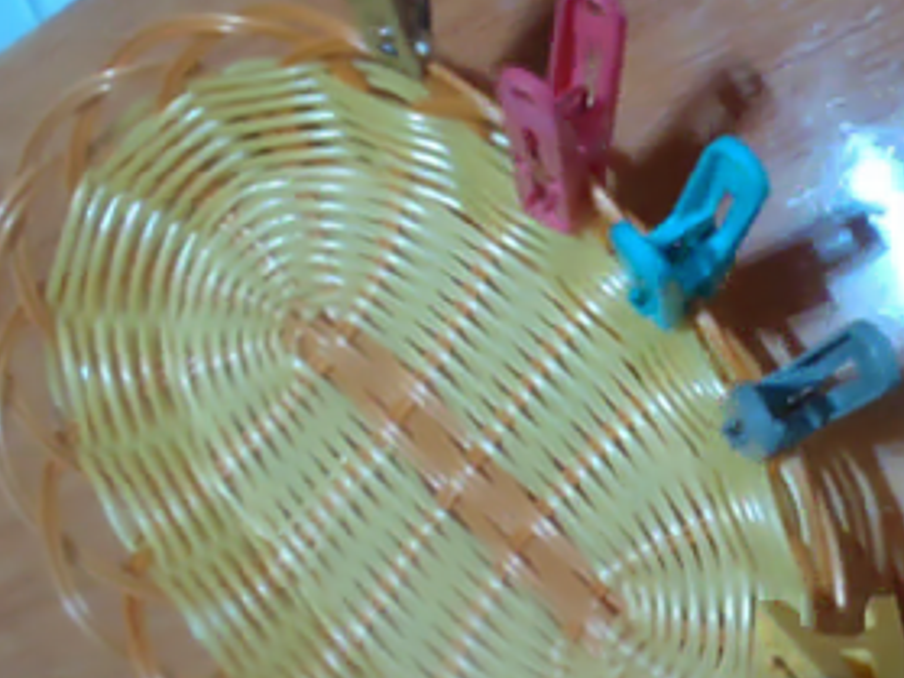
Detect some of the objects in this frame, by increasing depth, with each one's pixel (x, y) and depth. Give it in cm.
- metal clip: [853, 368], 24.3 cm
- teal clothespin: [685, 257], 24.9 cm

